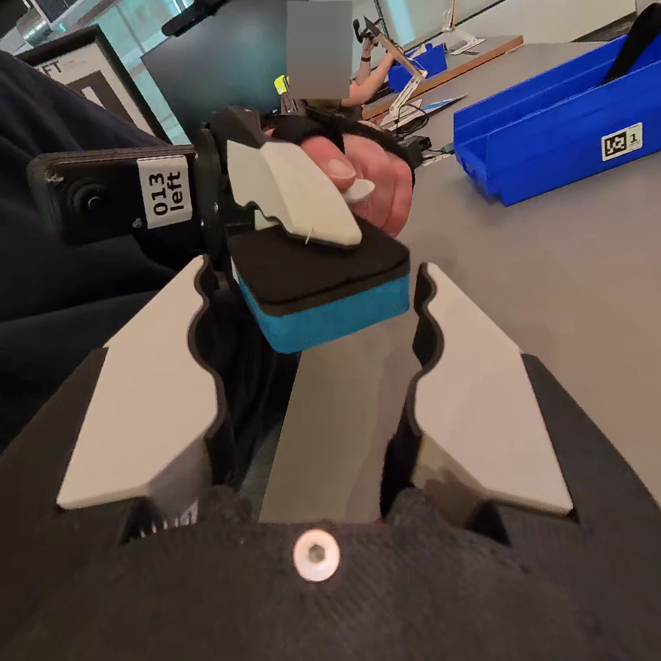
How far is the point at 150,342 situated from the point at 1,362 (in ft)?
0.732

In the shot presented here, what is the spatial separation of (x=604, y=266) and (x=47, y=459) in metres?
0.407

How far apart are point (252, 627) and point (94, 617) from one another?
19 mm

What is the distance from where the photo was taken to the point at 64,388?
0.254 feet

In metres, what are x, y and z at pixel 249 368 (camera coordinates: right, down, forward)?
(-0.092, 0.040, 0.423)

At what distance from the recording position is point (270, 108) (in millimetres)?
3466

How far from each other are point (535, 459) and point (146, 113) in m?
0.998

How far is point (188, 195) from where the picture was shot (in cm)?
22.2

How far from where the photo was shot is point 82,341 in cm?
27.6

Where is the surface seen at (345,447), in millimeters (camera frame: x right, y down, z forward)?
(10, 90, 306)

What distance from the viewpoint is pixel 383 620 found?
48 mm

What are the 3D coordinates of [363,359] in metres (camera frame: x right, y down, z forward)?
(0.031, 0.026, 0.379)

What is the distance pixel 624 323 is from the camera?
286 mm

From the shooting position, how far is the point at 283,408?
0.446 m

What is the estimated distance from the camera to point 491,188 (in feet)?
1.560

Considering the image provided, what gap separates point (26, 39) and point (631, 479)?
6041mm

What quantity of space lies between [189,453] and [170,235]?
1.197ft

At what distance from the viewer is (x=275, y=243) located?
0.127 metres
